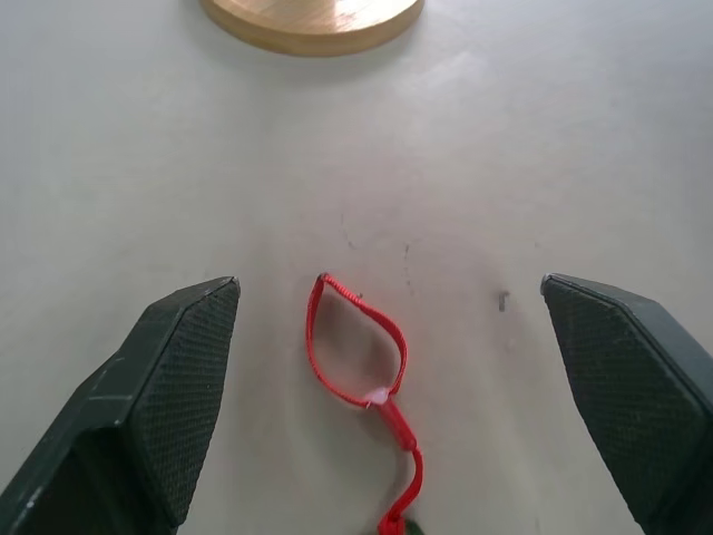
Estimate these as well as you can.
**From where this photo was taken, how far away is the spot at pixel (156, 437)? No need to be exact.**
About 6cm

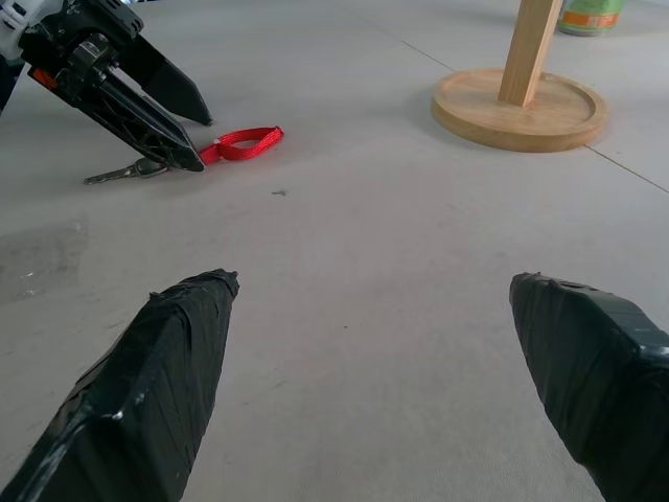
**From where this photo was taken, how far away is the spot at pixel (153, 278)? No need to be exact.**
About 20cm

